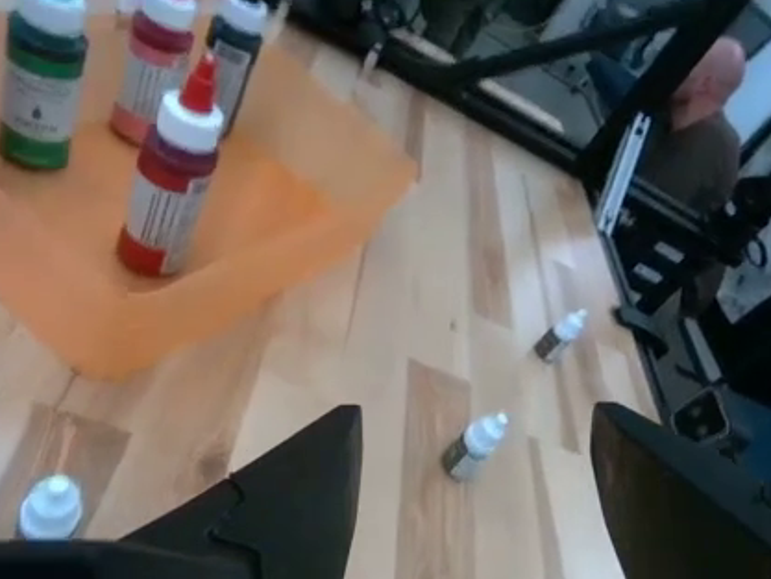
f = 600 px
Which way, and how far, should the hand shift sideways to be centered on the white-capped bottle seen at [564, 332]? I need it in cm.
9.3 cm right
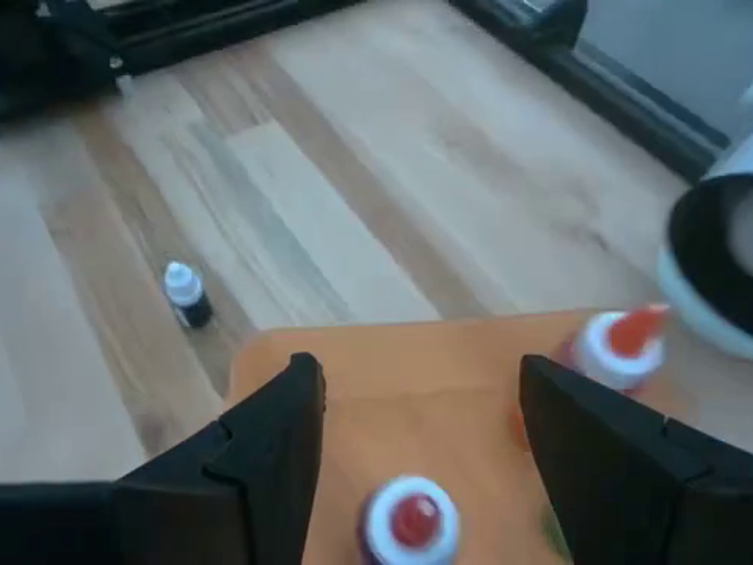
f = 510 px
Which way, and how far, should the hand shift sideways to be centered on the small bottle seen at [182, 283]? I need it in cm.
11.1 cm left
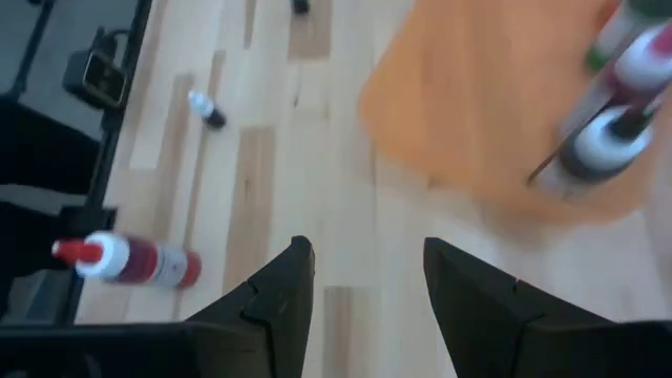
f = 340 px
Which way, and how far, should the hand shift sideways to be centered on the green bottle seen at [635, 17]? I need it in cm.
20.2 cm right
